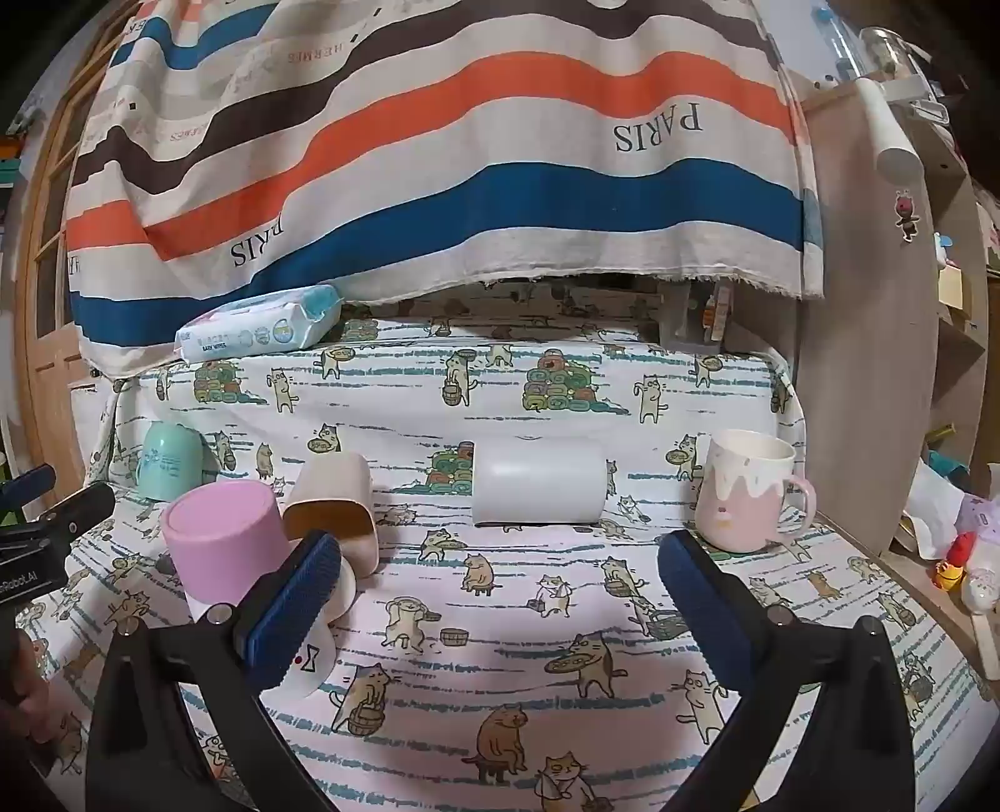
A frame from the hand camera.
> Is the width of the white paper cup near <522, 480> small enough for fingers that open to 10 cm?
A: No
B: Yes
B
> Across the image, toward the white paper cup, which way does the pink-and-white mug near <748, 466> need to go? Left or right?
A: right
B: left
B
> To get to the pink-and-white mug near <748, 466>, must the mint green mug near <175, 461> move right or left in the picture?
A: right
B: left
A
